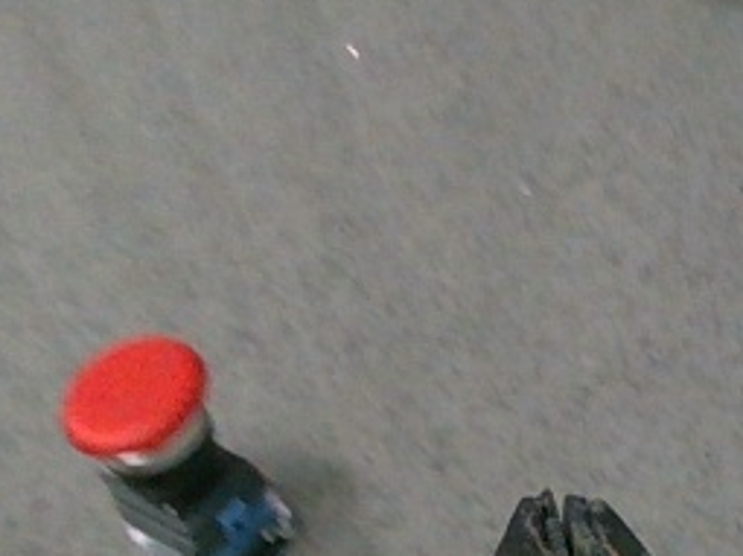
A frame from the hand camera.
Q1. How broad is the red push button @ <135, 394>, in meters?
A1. 0.036m

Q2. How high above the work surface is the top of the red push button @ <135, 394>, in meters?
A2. 0.080m

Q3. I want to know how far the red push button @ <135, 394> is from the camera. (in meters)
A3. 0.286m

